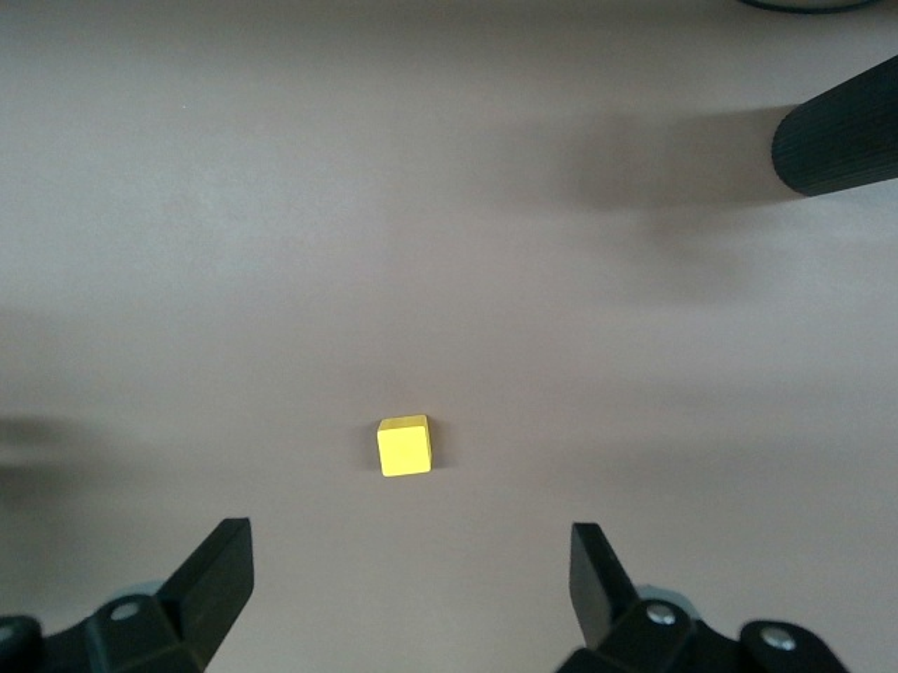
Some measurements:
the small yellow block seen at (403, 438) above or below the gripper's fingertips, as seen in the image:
above
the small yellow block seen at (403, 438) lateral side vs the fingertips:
left
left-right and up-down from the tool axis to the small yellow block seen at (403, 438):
left: 1 in, down: 3 in
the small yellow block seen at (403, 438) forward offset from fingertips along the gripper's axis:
15 in
